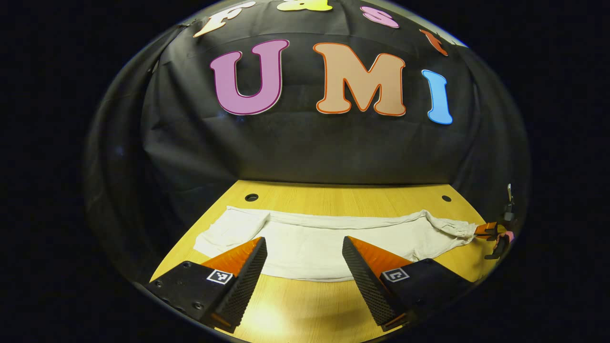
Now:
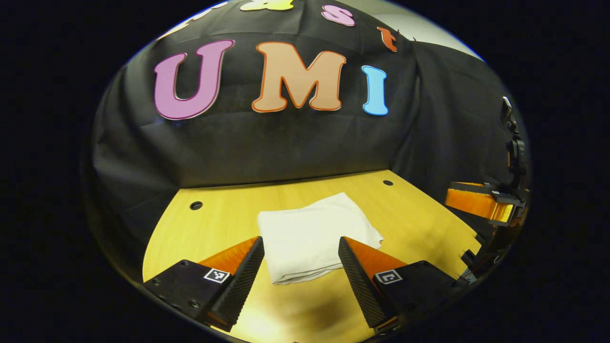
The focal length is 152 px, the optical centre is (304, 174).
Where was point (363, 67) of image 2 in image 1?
[423, 72]
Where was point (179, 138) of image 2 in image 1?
[242, 132]
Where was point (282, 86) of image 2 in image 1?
[345, 88]
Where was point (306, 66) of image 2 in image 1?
[366, 69]
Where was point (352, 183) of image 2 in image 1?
[410, 194]
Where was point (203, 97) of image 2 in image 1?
[267, 95]
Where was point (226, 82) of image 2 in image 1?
[288, 81]
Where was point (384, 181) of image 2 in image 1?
[443, 196]
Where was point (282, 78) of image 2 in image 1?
[344, 80]
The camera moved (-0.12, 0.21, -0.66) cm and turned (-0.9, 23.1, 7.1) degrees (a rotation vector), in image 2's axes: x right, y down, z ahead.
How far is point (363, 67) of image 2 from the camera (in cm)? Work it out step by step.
Match in image 1: (423, 72)
Lens distortion: too large to triangulate
Estimated depth ≈ 43.4 cm
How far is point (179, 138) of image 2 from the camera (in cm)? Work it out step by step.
Match in image 1: (242, 132)
Lens distortion: too large to triangulate
Estimated depth ≈ 38.0 cm
